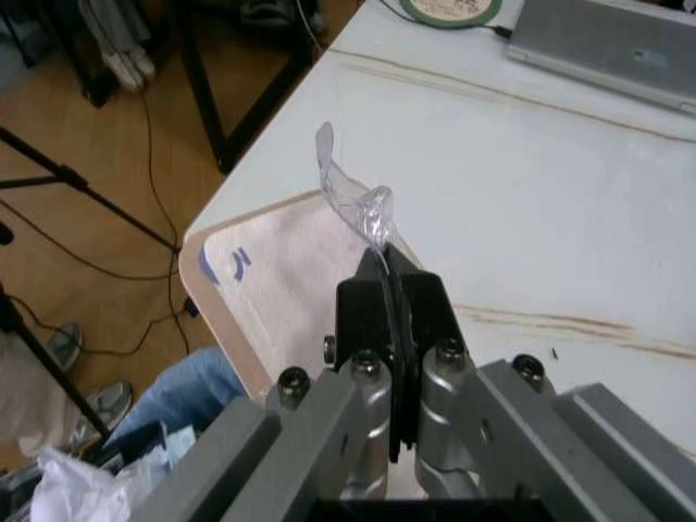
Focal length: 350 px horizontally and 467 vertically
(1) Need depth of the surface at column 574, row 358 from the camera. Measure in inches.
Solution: 15.7in
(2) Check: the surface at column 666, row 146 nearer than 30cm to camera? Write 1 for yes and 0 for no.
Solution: 0
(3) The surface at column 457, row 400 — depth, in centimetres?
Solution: 8.8cm
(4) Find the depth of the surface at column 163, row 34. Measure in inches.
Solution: 81.5in
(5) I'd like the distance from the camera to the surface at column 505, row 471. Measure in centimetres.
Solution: 7.2cm
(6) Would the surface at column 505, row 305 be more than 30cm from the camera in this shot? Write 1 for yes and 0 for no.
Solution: 1
